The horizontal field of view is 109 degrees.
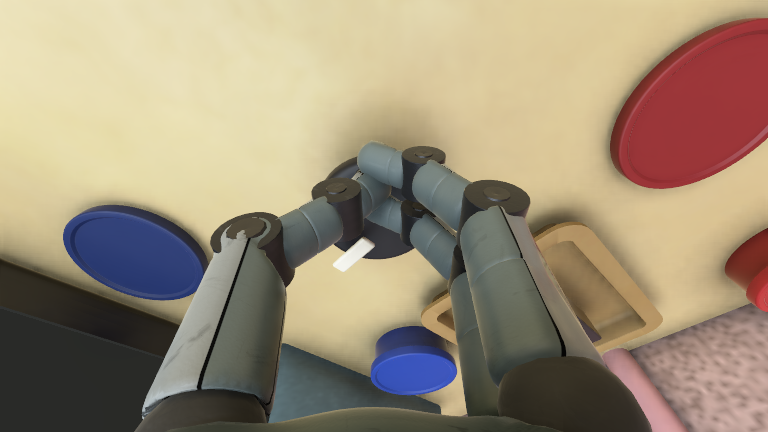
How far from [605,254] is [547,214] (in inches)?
2.14

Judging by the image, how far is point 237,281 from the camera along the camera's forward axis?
66 millimetres

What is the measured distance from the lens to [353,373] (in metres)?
0.361

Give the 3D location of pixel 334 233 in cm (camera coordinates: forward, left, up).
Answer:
(9.7, 1.7, -0.6)

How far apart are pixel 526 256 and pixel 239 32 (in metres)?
0.175

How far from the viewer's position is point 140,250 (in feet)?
0.731

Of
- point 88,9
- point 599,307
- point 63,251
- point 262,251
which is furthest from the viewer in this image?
point 599,307

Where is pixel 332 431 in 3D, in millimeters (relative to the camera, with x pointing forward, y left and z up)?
(33, 6, -25)

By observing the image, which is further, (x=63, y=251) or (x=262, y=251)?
(x=63, y=251)

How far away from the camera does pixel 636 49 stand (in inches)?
6.21

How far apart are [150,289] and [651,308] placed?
0.463 metres

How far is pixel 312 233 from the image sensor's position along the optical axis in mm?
90

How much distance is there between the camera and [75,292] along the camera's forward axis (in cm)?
24.8

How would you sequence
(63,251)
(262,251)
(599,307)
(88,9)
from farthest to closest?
(599,307) → (63,251) → (88,9) → (262,251)

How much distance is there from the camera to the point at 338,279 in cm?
26.2

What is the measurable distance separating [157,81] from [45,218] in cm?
16.0

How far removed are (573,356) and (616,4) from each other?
0.627 feet

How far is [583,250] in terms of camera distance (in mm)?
218

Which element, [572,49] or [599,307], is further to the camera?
[599,307]

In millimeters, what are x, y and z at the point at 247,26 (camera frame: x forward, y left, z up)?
(147, 72, 100)

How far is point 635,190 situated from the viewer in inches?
8.38

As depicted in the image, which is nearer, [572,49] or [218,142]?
[572,49]
